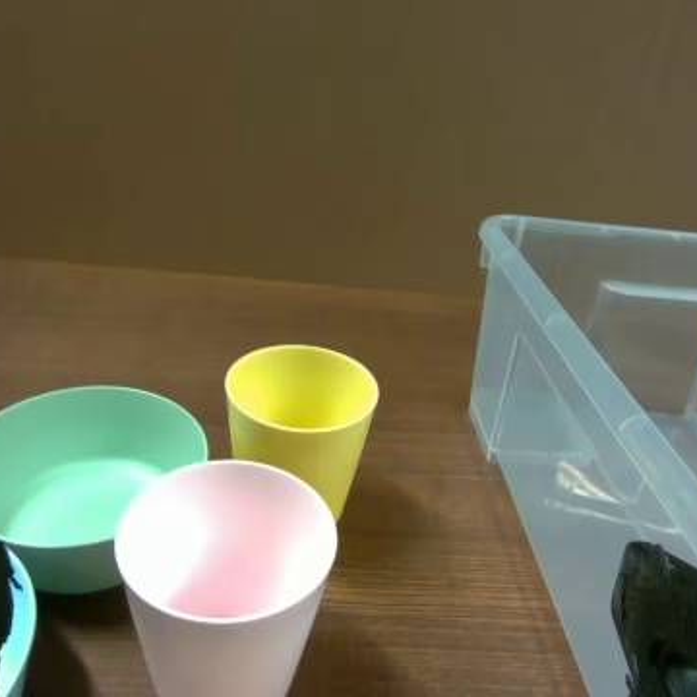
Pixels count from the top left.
The gripper's remaining advance to be level with the green bowl at [55, 463] is 21.5 cm.
With the gripper as reference, the pink cup at [227, 531] sits to the left.
The lateral move that lines the hand up with the green bowl at [55, 463] is 14.6 cm to the left.
